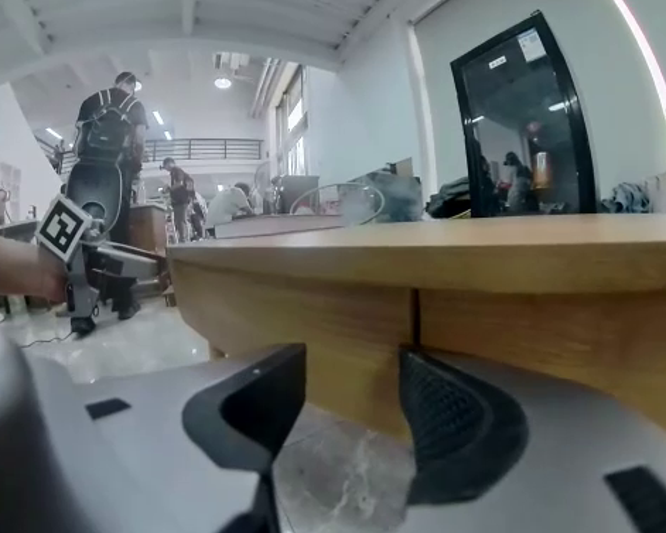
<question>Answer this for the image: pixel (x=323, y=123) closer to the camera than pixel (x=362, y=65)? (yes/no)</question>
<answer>No.</answer>
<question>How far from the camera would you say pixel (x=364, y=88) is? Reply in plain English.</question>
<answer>Estimated at 6.4 feet.</answer>
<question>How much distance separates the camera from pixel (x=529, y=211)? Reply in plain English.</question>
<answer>Looks like 1.4 feet.</answer>
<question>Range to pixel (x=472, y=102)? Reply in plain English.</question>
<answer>Its depth is about 1.6 feet.</answer>
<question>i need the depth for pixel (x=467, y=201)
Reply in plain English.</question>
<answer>It's 3.3 feet away.</answer>
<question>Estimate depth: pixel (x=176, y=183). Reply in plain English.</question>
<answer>It's roughly 10.0 feet from the lens.</answer>
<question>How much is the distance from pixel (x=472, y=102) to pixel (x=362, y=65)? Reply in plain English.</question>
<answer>I get 7.6 feet.</answer>
